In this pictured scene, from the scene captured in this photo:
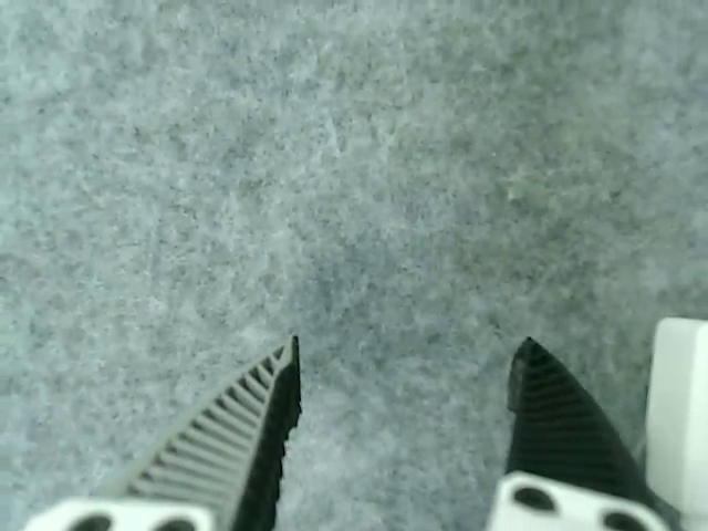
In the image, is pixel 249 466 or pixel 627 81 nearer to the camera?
pixel 249 466

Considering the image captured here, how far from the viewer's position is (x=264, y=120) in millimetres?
138

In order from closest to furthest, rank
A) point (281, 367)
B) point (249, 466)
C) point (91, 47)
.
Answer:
point (249, 466) → point (281, 367) → point (91, 47)

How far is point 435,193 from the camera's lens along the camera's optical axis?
0.140m

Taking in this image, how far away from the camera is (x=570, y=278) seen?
142 millimetres

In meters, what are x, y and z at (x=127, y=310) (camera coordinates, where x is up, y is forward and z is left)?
(-0.013, 0.141, 0.063)

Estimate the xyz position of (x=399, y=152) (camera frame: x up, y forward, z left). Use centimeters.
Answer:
(3.1, 13.9, -1.3)

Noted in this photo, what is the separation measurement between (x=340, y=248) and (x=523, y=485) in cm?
7.9

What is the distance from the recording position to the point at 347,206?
14.0 centimetres

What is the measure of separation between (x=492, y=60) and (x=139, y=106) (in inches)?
3.84

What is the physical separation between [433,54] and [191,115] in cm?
6.8

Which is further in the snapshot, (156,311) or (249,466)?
(156,311)

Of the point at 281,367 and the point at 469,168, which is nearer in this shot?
the point at 281,367

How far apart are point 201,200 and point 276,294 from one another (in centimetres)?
3.3

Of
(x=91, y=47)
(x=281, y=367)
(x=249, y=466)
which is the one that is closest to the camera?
(x=249, y=466)

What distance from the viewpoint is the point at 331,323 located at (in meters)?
0.142

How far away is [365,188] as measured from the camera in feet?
0.458

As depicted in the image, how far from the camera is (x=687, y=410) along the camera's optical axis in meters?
0.125

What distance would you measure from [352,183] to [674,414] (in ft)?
0.339

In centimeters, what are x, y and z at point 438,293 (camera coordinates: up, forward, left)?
(-0.8, 14.2, -2.5)

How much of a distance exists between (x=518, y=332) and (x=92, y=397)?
0.122 meters

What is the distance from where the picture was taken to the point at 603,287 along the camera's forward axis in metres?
0.142

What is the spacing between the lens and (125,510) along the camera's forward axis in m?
0.070
